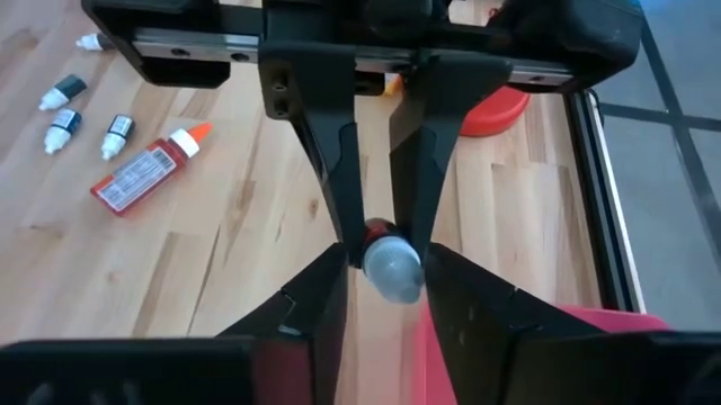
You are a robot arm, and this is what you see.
To bring the small white-capped bottle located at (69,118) over to the white cap located at (391,260), does the robot need to move it down or up in the image? down
Horizontally speaking, does the small white-capped bottle need to move left or right to be in the middle of the image? right
For a robot that picked up the small white-capped bottle, which way would it carry it to reach the white cap located at (391,260), left or right in the frame? right
Seen from the camera, does the small white-capped bottle have to move closer or farther to get over to the white cap located at (391,260)? closer
Is the white cap located at (391,260) too big across to fit between gripper fingers set to 1.5 inches? Write 1 for yes and 0 for no. 0
